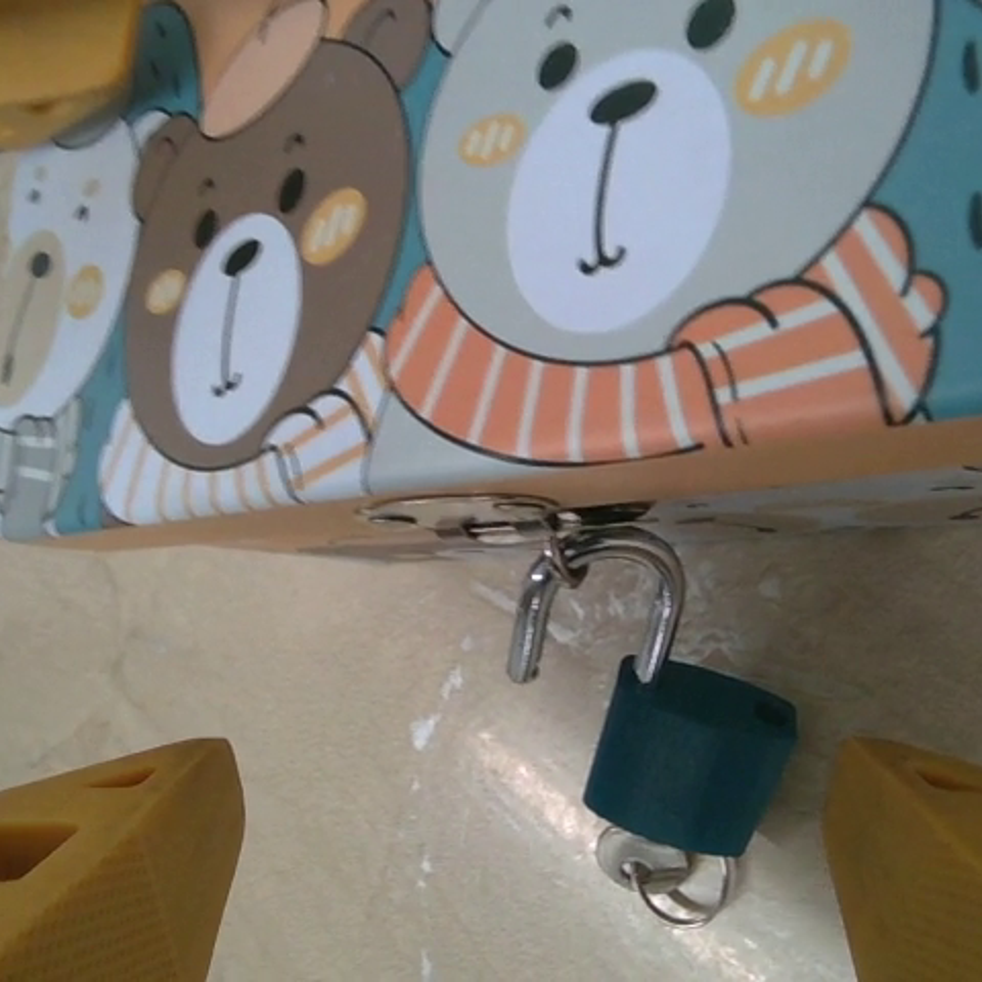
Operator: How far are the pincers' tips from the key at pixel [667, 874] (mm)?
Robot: 45
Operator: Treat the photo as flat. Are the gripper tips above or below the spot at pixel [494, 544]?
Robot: below
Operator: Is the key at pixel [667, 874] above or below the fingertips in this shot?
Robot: below
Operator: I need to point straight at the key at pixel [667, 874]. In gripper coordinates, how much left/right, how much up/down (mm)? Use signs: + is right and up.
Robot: 21, -37
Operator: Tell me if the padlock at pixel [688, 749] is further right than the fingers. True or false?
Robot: true
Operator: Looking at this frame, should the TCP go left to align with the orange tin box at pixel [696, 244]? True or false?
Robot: false
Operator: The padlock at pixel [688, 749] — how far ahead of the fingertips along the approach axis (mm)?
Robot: 7
